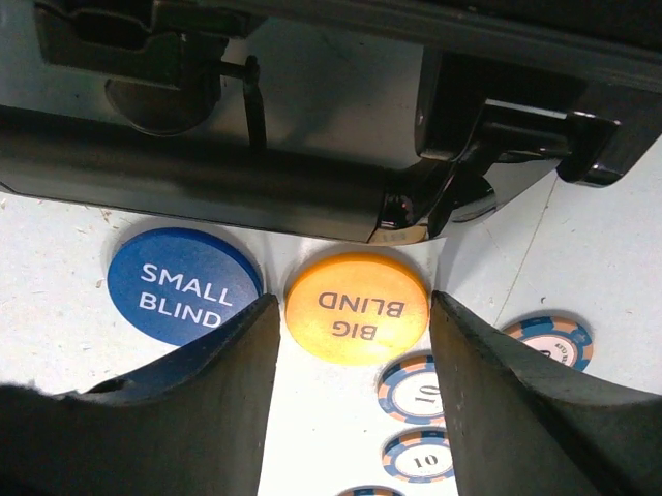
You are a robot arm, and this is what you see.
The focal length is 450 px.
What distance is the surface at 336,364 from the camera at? 159 millimetres
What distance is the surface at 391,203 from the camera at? 100 millimetres
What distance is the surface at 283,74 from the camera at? 109 millimetres
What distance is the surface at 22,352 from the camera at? 170 millimetres
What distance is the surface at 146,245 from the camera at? 138 millimetres
